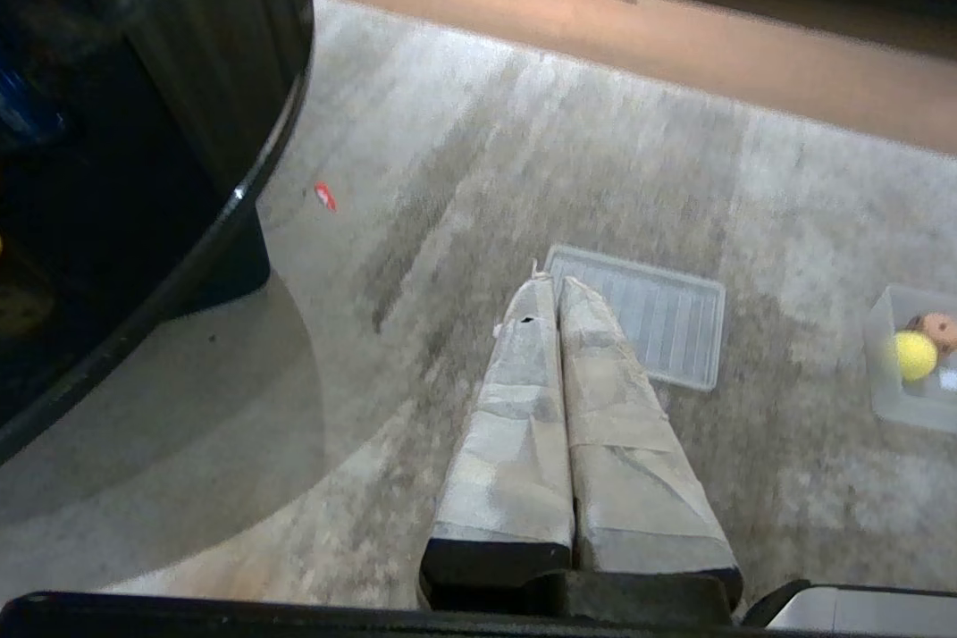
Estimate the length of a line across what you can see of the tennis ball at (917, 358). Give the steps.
Physical span ~ 6.1 cm
Endpoints: (912, 332), (922, 377)
Apparent span = sqrt((922 - 912)**2 + (377 - 332)**2) = 46 px
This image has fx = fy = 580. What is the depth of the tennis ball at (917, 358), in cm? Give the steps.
Distance from the camera = focal length * physical span / apparent span = 580 * 6.1 / 46 = 76.9 cm
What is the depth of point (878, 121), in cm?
108.7
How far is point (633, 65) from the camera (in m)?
1.161
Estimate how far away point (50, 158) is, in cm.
40.4
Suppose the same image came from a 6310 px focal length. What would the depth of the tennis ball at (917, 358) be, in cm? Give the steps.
Distance from the camera = focal length * physical span / apparent span = 6310 * 6.1 / 46 = 836.8 cm
